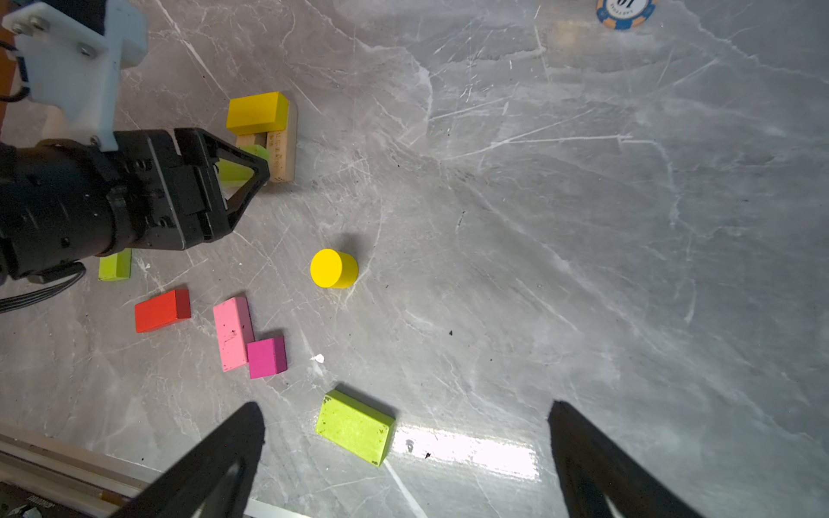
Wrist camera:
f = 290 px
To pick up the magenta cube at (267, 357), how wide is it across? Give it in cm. That'd be about 3.4 cm.
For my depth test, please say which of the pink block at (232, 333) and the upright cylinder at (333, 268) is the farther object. That would be the pink block.
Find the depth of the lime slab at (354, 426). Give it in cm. Close to 23.0 cm.
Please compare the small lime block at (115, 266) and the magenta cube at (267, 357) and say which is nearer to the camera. Going with the magenta cube.
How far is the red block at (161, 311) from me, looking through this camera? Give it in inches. 12.1 in, roughly.
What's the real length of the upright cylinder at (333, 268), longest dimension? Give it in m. Looks like 0.041 m.
